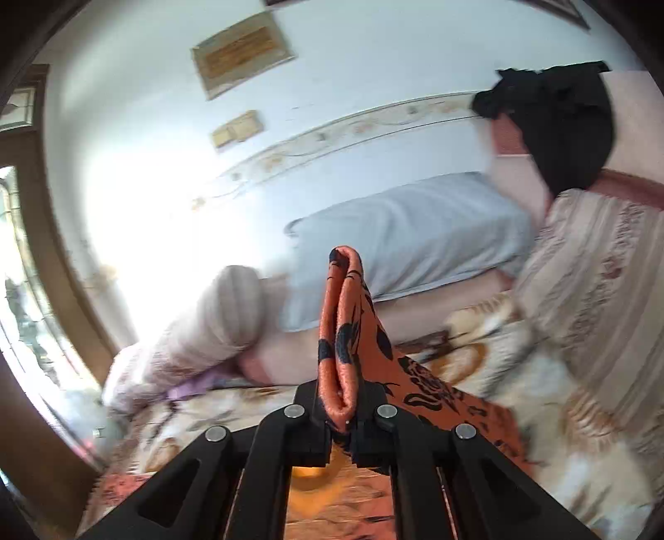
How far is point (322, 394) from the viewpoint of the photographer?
84 mm

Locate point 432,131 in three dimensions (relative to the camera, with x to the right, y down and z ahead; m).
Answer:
(0.305, -0.511, 0.656)

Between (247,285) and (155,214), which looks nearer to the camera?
(247,285)

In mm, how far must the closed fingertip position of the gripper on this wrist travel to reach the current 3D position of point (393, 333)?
447

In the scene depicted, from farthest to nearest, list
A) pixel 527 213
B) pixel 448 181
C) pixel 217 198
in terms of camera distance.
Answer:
pixel 217 198 → pixel 448 181 → pixel 527 213

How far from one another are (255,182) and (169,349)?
0.553 m

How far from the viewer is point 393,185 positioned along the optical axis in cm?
72.8

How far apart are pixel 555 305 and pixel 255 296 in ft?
2.170

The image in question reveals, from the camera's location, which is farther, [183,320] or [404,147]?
[404,147]

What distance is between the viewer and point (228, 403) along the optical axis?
1.872 feet

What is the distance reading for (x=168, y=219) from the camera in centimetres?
76.8

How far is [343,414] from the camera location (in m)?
0.076

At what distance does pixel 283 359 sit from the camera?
623 mm

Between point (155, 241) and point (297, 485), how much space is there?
3.114 feet

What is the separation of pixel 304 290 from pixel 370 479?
1.209ft

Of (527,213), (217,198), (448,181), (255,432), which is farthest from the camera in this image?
(217,198)

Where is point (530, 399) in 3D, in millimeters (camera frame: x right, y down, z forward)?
(331, 183, 312)

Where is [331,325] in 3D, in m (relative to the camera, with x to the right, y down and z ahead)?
(-0.002, 0.014, 0.106)

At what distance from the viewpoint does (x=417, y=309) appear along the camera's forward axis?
55.6 cm

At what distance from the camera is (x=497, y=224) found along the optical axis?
449 millimetres

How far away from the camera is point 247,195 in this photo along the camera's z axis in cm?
74.5

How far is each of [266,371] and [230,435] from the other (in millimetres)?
612

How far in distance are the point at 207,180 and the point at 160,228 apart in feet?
0.914

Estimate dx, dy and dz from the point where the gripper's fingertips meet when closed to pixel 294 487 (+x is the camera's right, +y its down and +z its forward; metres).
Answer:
(-0.070, 0.290, 0.201)

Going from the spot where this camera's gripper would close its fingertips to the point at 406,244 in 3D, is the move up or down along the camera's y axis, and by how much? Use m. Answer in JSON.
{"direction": "up", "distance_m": 0.129}

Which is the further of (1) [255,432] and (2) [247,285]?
(2) [247,285]

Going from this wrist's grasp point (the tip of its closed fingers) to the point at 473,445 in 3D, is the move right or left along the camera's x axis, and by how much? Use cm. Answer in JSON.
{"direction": "right", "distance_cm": 3.9}
